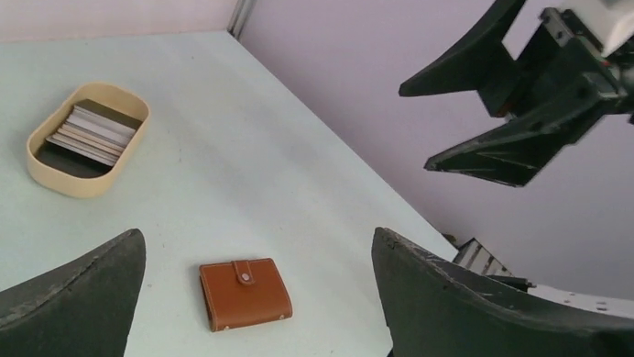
Operator: The gripper tips — how far from the wallet?
Robot: Approximately 33.2 centimetres.
